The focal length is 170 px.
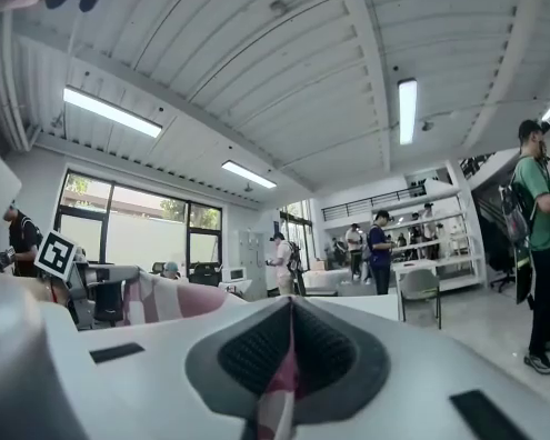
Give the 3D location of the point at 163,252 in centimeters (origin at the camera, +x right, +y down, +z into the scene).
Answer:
(-242.5, 71.2, 333.1)

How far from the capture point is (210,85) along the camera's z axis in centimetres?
148.5

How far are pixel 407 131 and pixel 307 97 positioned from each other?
1.433 m

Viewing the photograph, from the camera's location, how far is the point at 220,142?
246.8cm

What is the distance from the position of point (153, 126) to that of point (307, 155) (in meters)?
2.431

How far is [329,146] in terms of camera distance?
2683 mm

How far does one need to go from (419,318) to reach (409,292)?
0.703m

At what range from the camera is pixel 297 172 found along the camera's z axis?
3630 mm

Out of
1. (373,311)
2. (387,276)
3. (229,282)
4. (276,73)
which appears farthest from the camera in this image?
(229,282)

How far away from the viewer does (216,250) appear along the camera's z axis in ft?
14.270

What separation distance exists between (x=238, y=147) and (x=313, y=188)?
2510mm

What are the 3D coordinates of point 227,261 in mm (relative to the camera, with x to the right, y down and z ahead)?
(-1214, 1049, 4143)

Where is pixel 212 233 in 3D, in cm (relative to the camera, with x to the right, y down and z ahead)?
(-162.9, 36.5, 429.7)

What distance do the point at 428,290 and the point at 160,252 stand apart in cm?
462.8

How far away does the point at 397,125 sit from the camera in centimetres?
200.8

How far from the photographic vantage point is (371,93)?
155.6 cm

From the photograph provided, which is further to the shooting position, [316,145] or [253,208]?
[253,208]

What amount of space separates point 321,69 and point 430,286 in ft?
8.793

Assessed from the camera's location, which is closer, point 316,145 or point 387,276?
point 387,276

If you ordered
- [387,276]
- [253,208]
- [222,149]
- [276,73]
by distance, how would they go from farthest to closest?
[253,208]
[222,149]
[387,276]
[276,73]

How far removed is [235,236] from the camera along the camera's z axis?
13.400 ft

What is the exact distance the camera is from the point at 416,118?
178.9cm
